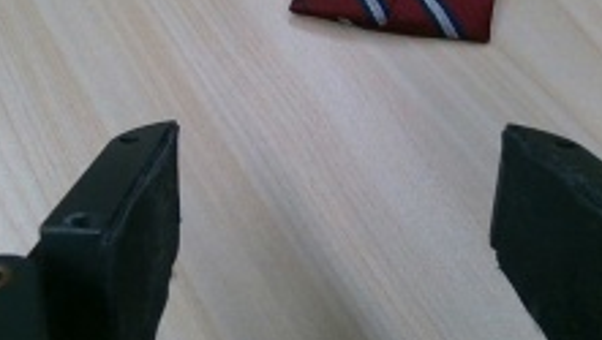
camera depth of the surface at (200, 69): 17.9 centimeters
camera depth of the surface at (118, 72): 17.8 centimeters
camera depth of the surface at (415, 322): 15.6 centimeters
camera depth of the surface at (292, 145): 17.2 centimeters
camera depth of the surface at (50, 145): 16.9 centimeters
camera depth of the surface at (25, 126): 17.1 centimeters
